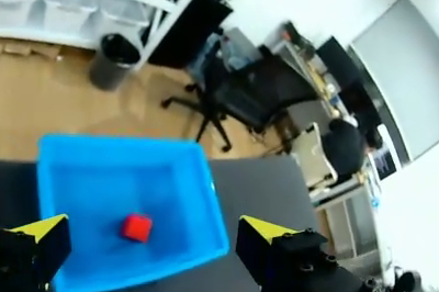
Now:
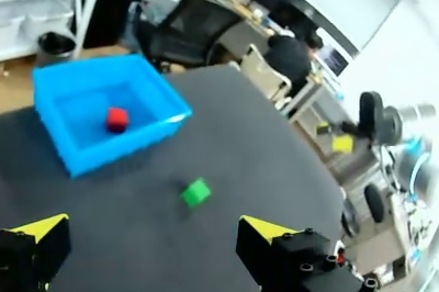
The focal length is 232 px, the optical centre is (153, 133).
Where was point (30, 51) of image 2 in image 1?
[91, 45]
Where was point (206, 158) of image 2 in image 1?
[220, 287]
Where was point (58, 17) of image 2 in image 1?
[132, 22]
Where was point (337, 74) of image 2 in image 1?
[381, 177]
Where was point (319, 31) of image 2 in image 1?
[381, 128]
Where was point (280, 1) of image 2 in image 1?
[354, 82]
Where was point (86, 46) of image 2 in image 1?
[151, 61]
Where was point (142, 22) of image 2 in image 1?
[216, 59]
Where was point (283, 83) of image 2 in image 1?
[329, 175]
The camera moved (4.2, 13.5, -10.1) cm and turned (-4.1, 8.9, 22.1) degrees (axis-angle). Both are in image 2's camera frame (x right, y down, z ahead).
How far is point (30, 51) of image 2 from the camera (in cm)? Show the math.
Match in image 1: (91, 45)
Lens distortion: too large to triangulate
Estimated depth ≈ 128.2 cm
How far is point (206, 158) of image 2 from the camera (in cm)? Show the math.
Match in image 1: (220, 287)
Lens distortion: too large to triangulate
Estimated depth ≈ 45.5 cm
